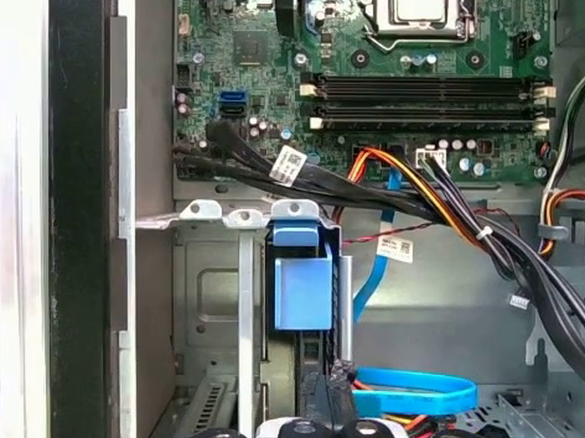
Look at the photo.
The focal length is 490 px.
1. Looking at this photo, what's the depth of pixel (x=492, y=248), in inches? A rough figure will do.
10
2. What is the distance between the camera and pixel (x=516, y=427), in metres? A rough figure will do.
0.30
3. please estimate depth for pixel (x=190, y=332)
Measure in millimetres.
333
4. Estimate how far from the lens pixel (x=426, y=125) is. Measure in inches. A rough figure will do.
12
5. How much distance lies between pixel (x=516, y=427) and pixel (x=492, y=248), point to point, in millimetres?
119
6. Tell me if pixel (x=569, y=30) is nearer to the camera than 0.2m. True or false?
false
